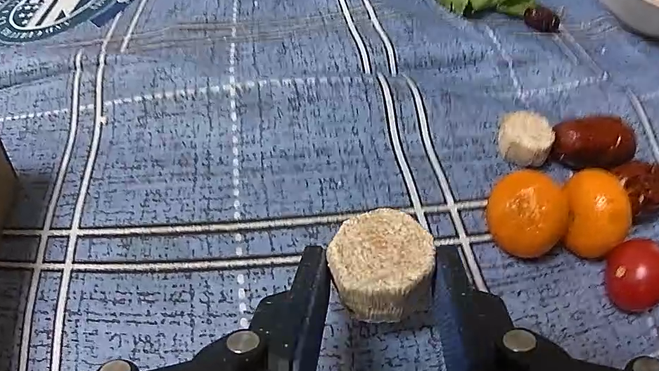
Operator: Reading the picture like a line of English text, which of the pale rough chunk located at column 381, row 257 or the tomato located at column 638, row 269 would you reach first?
Robot: the pale rough chunk
Operator: If air were blown at the tomato located at column 638, row 269 from the photo's middle outward, which way would the tomato located at column 638, row 269 be pushed, left or right?
Robot: right
